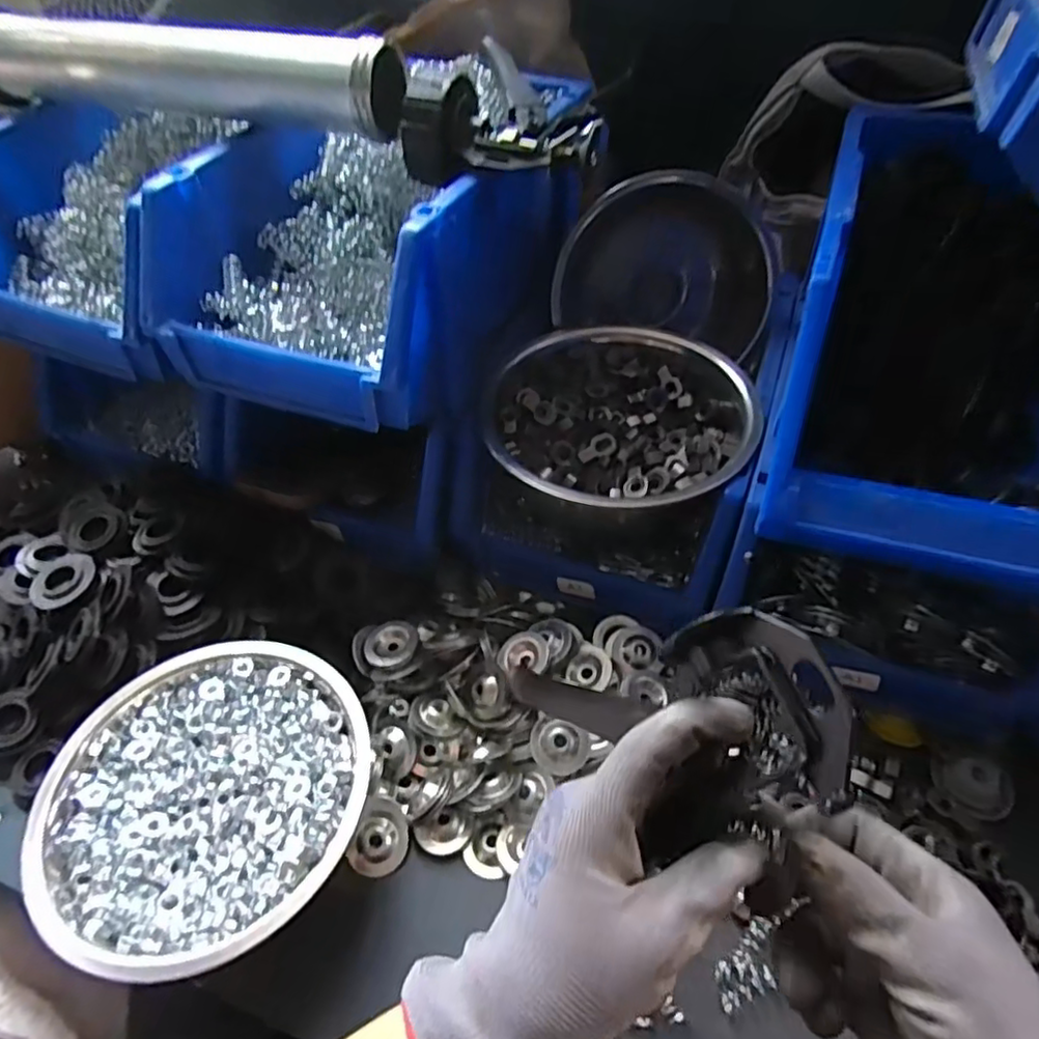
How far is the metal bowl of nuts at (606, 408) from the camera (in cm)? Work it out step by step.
Edges: (484, 419), (763, 419)
True size ≈ 20.9 cm
Size in pixels = 763 - 484 = 279 px
Focal length ≈ 660 px
Distance = focal length * true size / size in pixels = 660 * 20.9 / 279 = 49.4 cm
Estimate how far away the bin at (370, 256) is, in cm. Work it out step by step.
Edges: (141, 229), (578, 216)
True size ≈ 31.2 cm
Size in pixels = sqrt((578 - 141)^2 + (229 - 216)^2) = 437 px
Distance = focal length * true size / size in pixels = 660 * 31.2 / 437 = 47.1 cm
